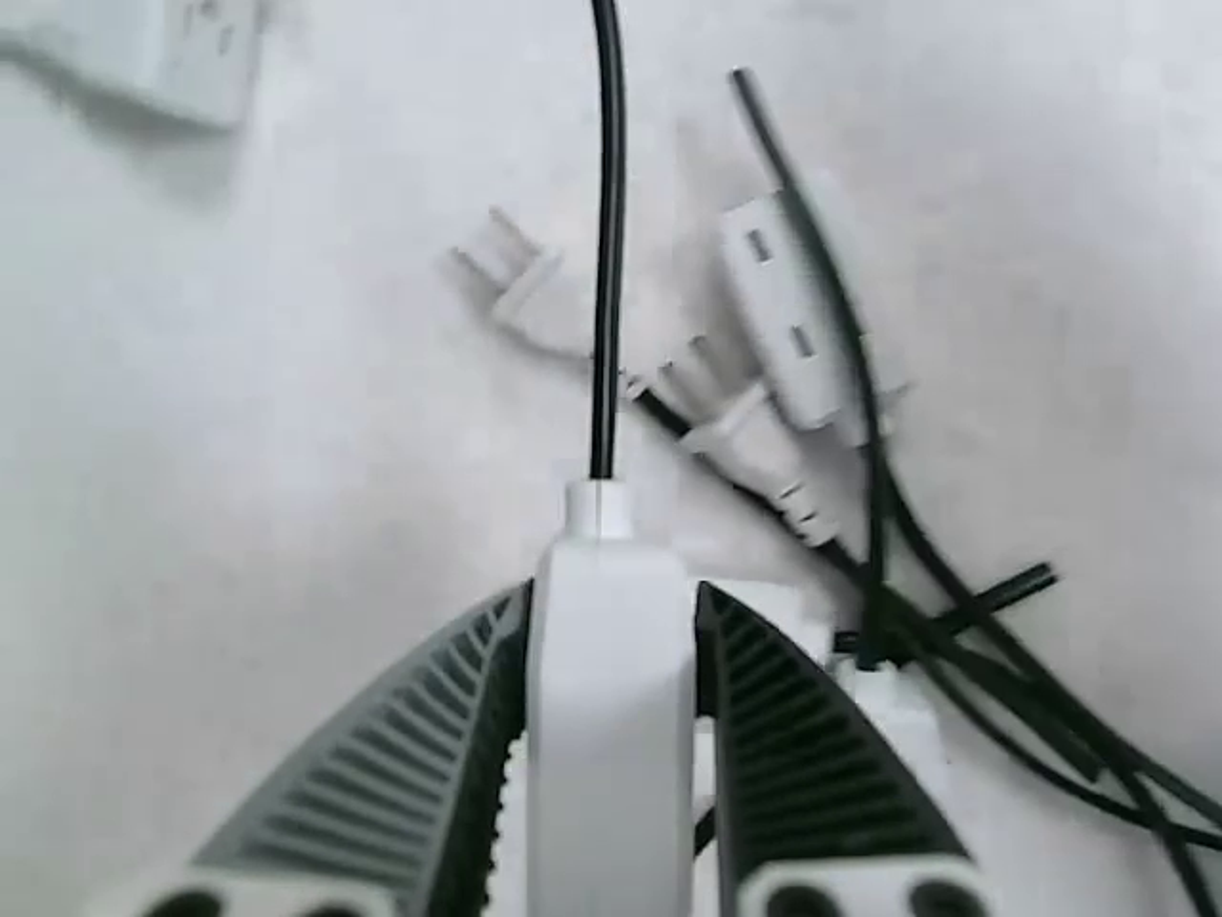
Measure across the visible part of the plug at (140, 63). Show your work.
True size: about 4.1 cm
Edge pixels: (52, 63), (256, 63)
Size in the image = 256 - 52 = 204 px
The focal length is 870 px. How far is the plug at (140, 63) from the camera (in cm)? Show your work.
Distance = focal length * true size / size in the image = 870 * 4.1 / 204 = 17.5 cm
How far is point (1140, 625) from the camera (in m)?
0.186
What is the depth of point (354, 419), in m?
0.198
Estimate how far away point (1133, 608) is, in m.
0.185
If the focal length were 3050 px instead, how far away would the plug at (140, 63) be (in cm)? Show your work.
Distance = focal length * true size / size in the image = 3050 * 4.1 / 204 = 61.3 cm
